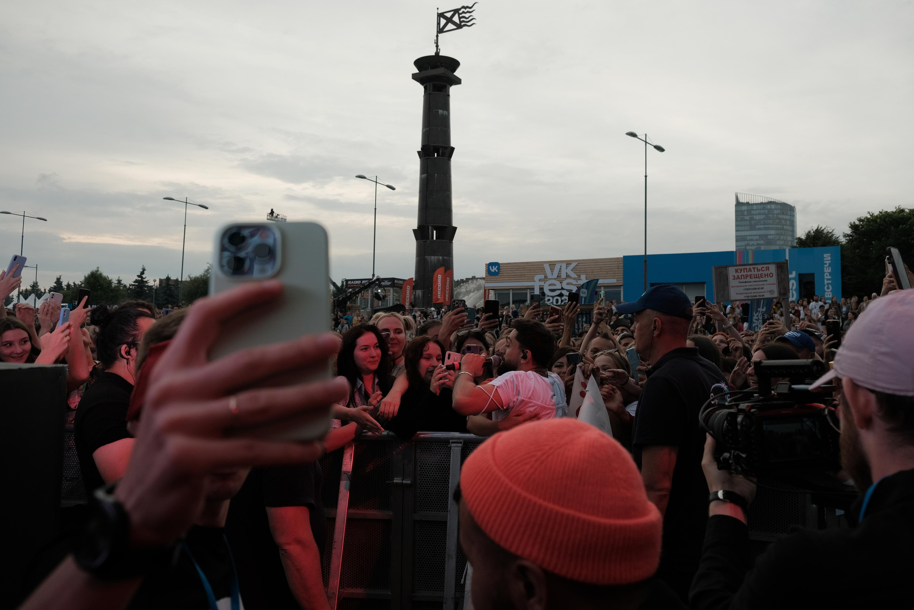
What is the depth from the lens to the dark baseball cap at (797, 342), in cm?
420.0
